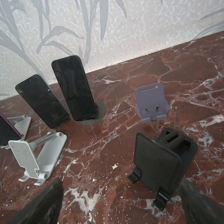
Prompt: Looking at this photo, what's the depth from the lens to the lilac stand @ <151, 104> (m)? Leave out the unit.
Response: 0.279

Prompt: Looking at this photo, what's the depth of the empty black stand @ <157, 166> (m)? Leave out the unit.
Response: 0.180

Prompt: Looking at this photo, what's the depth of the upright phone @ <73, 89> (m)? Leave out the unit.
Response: 0.299

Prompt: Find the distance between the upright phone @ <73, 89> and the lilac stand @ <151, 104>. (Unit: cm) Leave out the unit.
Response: 18.4

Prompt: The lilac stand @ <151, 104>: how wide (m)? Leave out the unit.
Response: 0.067

